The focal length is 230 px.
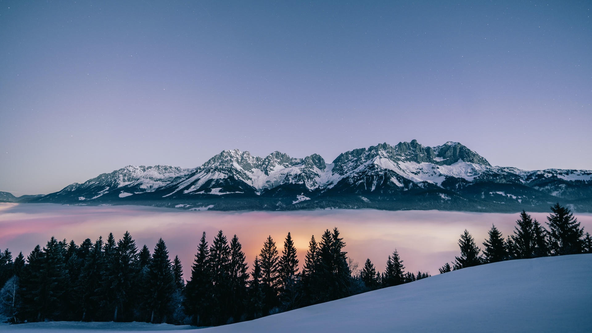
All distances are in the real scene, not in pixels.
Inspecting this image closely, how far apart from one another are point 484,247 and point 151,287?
69242 millimetres

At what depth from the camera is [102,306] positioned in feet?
137

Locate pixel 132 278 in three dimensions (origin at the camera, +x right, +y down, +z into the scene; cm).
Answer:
(-3145, 2159, 4344)

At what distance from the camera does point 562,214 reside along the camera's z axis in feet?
139

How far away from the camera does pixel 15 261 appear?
197 feet

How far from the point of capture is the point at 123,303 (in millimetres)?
43281

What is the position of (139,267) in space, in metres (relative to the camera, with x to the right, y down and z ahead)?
(-31.45, 20.27, 45.41)

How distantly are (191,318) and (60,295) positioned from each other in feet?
78.2

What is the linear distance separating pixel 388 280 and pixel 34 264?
71393 mm

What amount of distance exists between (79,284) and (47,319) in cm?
643

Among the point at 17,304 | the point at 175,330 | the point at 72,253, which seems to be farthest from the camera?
the point at 72,253

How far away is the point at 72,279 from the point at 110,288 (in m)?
11.7

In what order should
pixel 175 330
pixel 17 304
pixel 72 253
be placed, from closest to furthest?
pixel 175 330 < pixel 17 304 < pixel 72 253

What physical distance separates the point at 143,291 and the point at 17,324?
15373 mm

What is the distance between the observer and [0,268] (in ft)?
201

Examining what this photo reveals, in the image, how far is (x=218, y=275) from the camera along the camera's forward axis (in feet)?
150

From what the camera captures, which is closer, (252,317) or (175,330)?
(175,330)

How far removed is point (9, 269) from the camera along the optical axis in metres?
59.7

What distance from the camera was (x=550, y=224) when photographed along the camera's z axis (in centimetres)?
4412

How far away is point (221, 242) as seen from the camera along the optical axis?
48500mm

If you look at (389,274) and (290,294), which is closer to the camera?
(290,294)

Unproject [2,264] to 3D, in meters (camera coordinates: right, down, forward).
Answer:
(-85.48, 28.55, 65.56)

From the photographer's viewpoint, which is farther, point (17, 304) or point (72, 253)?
point (72, 253)
